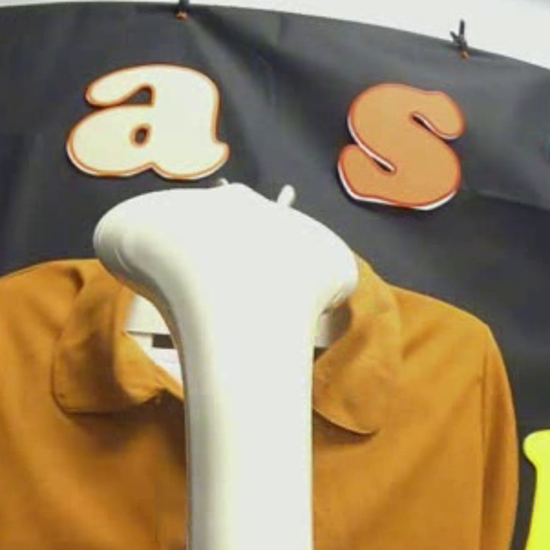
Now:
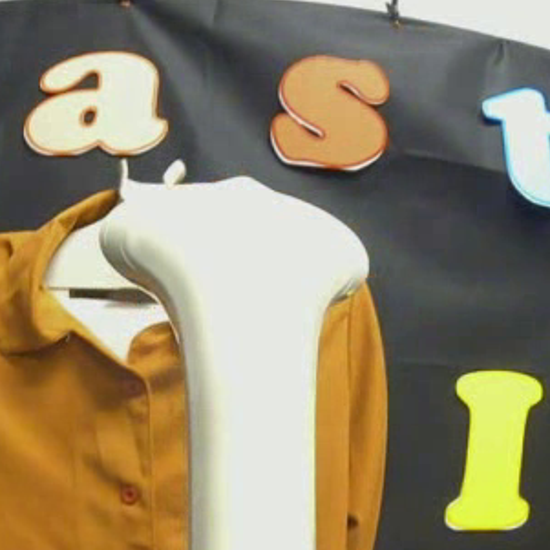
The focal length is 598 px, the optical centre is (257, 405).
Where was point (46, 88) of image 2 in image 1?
[93, 101]
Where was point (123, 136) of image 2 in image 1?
[178, 158]
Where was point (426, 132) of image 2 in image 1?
[500, 171]
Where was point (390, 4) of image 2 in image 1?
[456, 33]
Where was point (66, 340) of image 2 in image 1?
[157, 401]
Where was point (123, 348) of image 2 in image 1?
hidden
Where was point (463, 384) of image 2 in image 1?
[531, 443]
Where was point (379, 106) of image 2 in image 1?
[452, 142]
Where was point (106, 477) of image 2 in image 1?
out of view
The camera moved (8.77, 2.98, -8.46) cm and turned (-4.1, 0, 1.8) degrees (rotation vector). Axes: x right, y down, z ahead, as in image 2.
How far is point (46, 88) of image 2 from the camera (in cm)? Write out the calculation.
Same point in image 1: (93, 101)
Lens distortion: too large to triangulate
Estimated depth ≈ 83.7 cm
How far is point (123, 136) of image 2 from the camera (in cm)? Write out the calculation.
Same point in image 1: (178, 158)
Lens distortion: too large to triangulate
Estimated depth ≈ 86.1 cm
